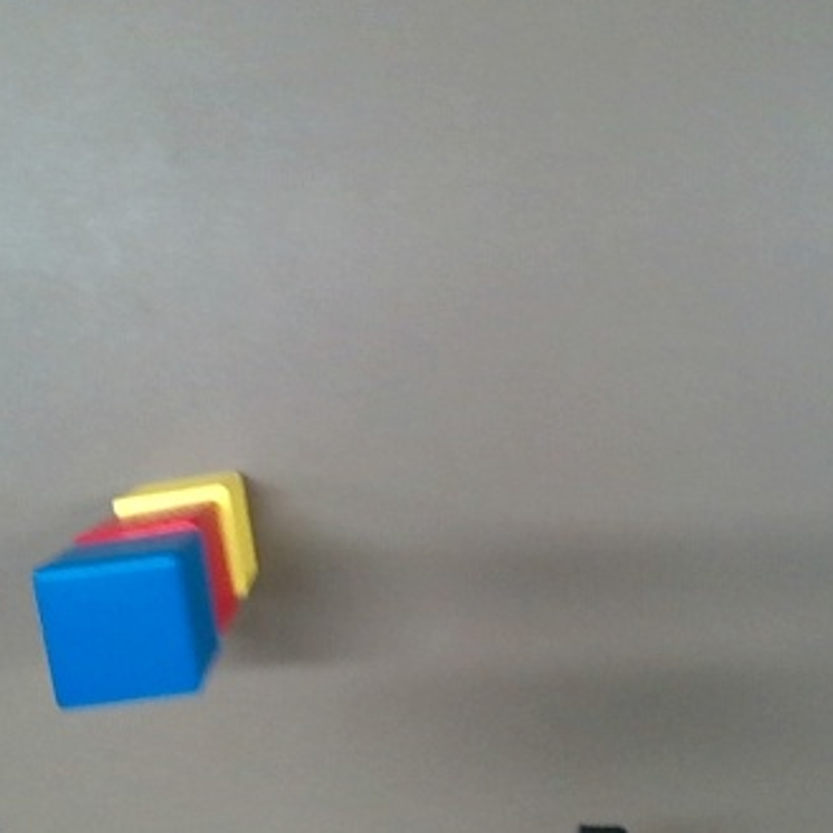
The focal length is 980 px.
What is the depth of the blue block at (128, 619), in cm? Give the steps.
True size ≈ 5.6 cm
Opposite edges: (42, 630), (210, 609)
Size in the image = √((210 − 42)² + (630 − 609)²) = 169 px
Distance from the camera = focal length × true size ÷ size in the image = 980 × 5.6 ÷ 169 = 32.5 cm
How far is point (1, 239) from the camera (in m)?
0.453
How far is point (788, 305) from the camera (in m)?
0.454
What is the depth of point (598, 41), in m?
0.437
